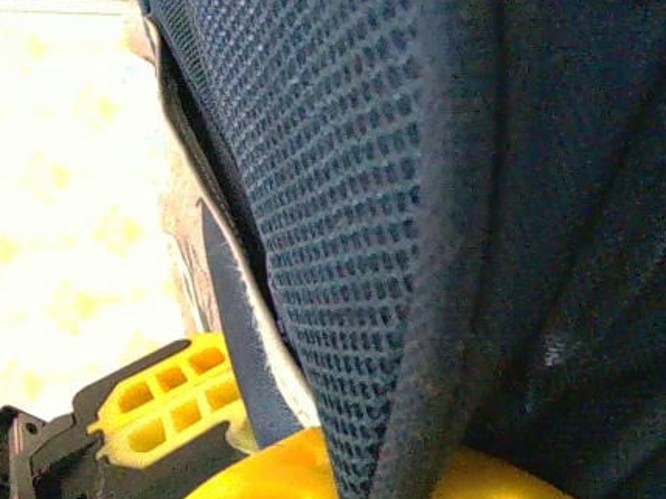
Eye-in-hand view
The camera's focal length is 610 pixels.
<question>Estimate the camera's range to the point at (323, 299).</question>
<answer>6.7 centimeters.</answer>
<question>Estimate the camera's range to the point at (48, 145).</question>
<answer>68.4 centimeters.</answer>
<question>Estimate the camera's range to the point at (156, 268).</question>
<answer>72.1 centimeters.</answer>
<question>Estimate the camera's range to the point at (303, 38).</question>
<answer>6.1 centimeters.</answer>
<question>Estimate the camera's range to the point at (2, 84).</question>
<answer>66.8 centimeters.</answer>
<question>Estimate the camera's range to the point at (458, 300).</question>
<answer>5.5 centimeters.</answer>
